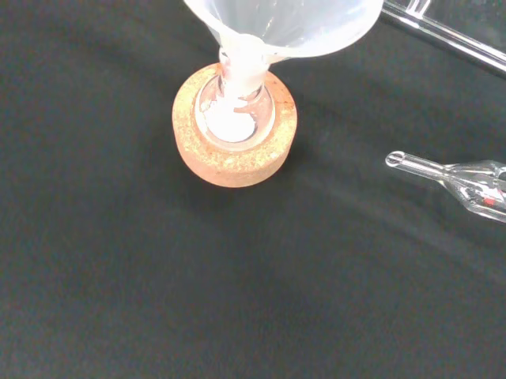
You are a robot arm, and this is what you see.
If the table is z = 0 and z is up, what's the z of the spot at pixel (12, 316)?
0.0 cm
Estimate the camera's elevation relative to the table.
30.1 cm
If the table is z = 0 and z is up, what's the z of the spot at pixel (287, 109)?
3.0 cm
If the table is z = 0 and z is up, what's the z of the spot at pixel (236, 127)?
3.6 cm
